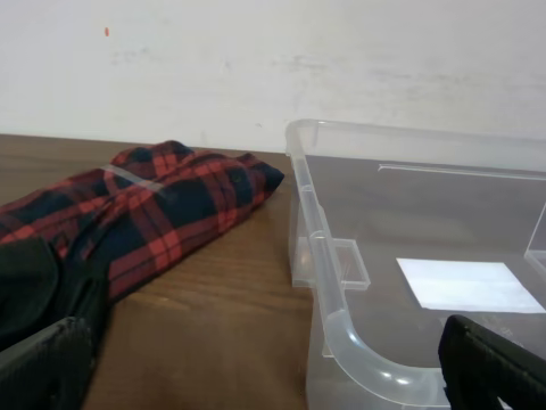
Need the left-right offset of the container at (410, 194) wrt the fingertips.
Answer:
Right by 16.0 centimeters.
Compute the depth of the container in camera coordinates.
Answer:
38.8 centimeters.
